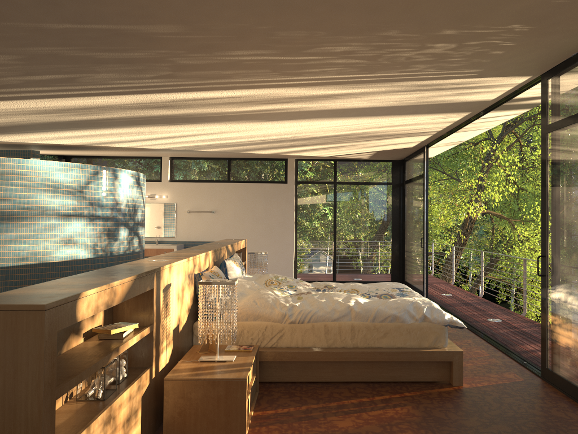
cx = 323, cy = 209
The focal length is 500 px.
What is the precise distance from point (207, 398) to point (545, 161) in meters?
3.09

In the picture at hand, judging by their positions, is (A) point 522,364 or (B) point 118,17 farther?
(A) point 522,364

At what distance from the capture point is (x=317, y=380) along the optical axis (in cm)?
389

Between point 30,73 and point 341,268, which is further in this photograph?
point 341,268

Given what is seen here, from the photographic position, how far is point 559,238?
3807 mm

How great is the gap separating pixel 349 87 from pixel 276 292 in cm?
182

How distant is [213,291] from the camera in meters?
3.26

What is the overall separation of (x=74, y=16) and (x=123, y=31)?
230 mm

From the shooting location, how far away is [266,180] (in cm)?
990

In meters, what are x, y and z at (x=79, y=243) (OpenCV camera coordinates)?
(-2.08, 0.29, 4.24)

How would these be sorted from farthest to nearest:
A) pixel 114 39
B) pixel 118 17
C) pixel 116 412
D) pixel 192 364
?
pixel 192 364, pixel 116 412, pixel 114 39, pixel 118 17

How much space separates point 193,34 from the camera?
2.22 metres

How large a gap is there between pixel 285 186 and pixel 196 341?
6.14 meters

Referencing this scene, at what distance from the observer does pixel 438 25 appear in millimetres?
2571

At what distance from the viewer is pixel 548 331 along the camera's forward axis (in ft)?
13.0

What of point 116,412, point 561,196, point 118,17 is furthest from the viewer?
point 561,196

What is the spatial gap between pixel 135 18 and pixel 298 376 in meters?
2.86

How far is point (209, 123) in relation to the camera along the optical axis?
409cm

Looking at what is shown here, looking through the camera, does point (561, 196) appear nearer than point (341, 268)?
Yes

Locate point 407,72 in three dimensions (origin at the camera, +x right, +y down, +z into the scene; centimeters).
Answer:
(57, -94, 340)

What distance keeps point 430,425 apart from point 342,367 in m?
0.96

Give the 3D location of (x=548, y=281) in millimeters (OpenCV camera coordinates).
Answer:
(1785, 572, 3958)

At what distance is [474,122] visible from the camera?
631 cm
